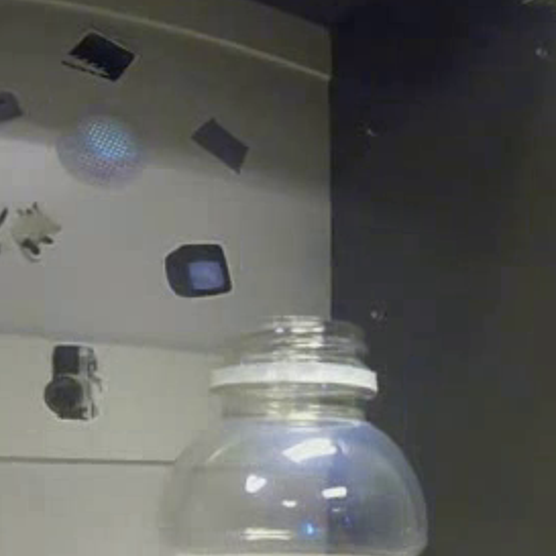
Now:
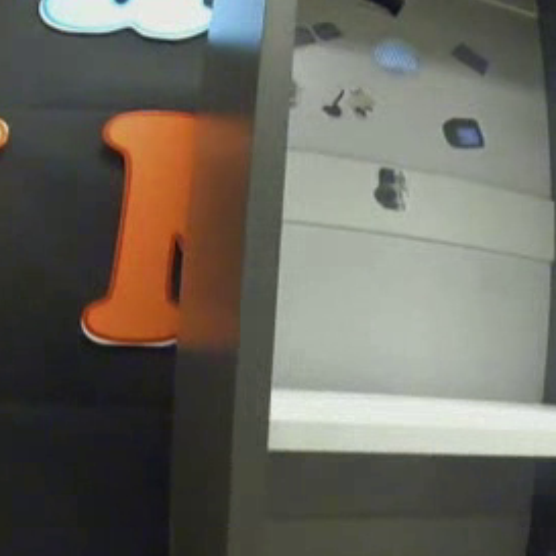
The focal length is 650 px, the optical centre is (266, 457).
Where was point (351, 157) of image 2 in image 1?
[8, 331]
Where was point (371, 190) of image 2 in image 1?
[40, 387]
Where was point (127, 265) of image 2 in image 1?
out of view
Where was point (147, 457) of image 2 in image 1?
out of view
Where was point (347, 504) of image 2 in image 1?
out of view
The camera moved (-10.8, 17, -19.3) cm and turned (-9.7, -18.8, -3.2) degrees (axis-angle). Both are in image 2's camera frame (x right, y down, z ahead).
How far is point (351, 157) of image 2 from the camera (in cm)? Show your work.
Match in image 1: (8, 331)
Lens distortion: too large to triangulate
Depth ≈ 55.4 cm
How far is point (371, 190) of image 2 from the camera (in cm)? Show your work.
Match in image 1: (40, 387)
Lens distortion: too large to triangulate
Depth ≈ 55.9 cm
